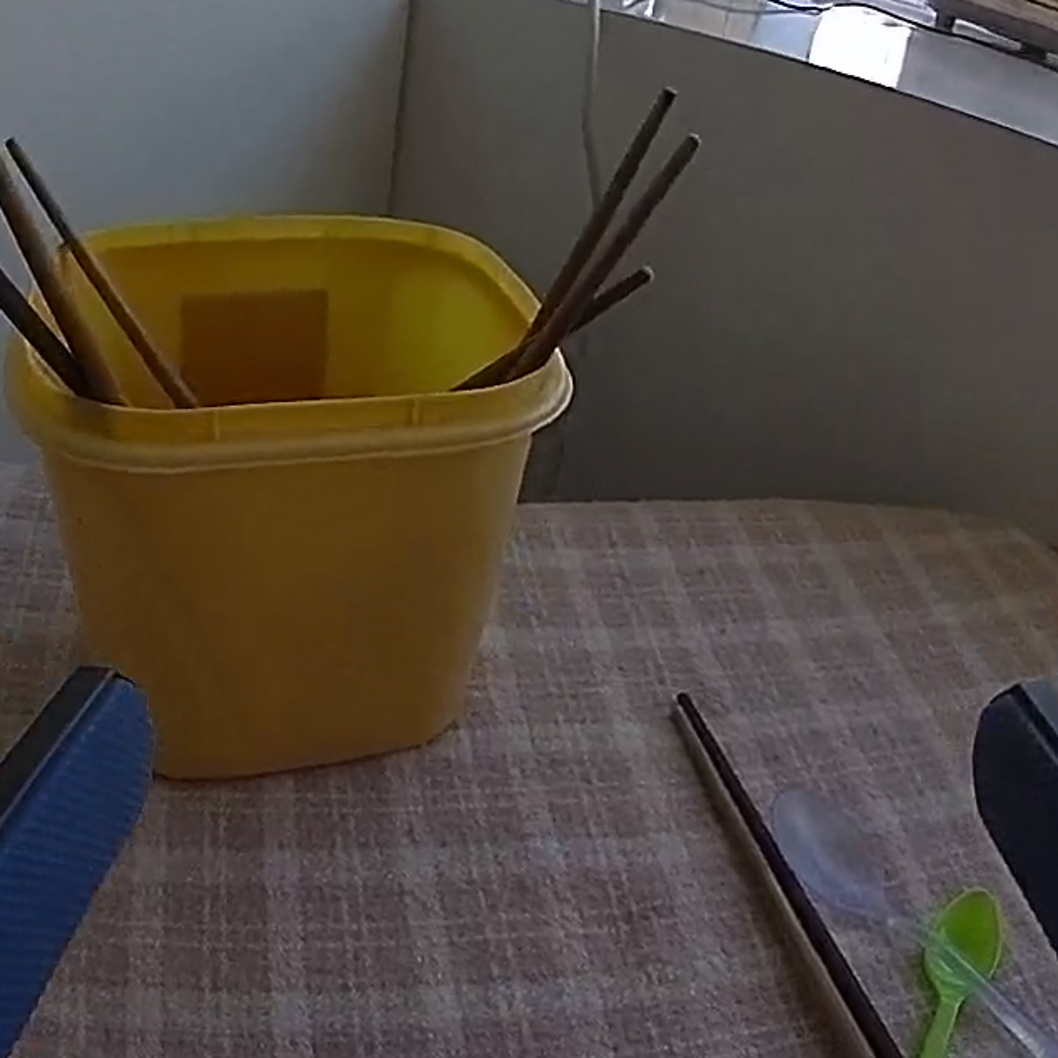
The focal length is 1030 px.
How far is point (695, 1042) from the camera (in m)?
0.239
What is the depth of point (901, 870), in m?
0.299
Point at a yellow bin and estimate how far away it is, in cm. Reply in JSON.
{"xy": [282, 546], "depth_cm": 24.1}
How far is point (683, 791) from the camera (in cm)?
32.1
